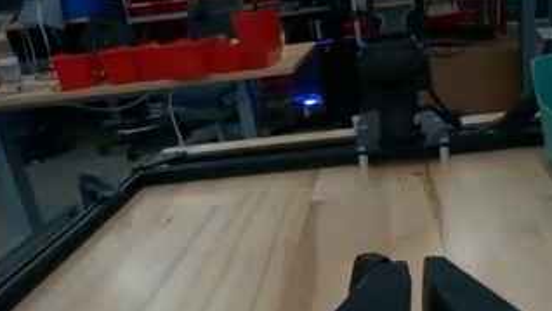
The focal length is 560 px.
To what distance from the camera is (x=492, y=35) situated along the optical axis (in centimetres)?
241.3

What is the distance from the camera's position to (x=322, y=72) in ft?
11.525

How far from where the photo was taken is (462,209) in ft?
1.865

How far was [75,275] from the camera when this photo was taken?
0.584 meters

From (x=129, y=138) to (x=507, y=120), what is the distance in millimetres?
3916

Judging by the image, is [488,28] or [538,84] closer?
[538,84]

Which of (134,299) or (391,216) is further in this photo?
(391,216)

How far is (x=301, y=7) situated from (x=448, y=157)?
2.785 meters

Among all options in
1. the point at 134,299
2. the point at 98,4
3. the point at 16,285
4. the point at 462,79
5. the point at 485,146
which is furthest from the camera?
the point at 98,4

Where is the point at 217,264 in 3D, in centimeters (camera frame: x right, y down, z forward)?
(-5.3, 10.5, 54.7)

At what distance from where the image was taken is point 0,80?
107.41 inches

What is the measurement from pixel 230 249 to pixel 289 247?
2.44 inches

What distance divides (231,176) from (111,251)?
0.222 meters

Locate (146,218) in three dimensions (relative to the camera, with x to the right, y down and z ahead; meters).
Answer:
(-0.150, 0.075, 0.700)

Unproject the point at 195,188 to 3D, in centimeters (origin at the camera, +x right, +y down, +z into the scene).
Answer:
(-10.4, 4.5, 77.9)

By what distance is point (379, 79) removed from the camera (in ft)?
2.369

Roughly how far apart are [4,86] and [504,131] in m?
2.453

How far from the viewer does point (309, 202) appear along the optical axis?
0.659 metres

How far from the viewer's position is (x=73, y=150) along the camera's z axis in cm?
472.1

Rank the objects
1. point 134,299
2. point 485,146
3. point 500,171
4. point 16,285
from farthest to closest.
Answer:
point 485,146, point 500,171, point 16,285, point 134,299

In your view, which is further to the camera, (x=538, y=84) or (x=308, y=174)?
(x=308, y=174)

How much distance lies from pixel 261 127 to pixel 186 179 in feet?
6.128

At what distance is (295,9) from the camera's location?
132.15 inches
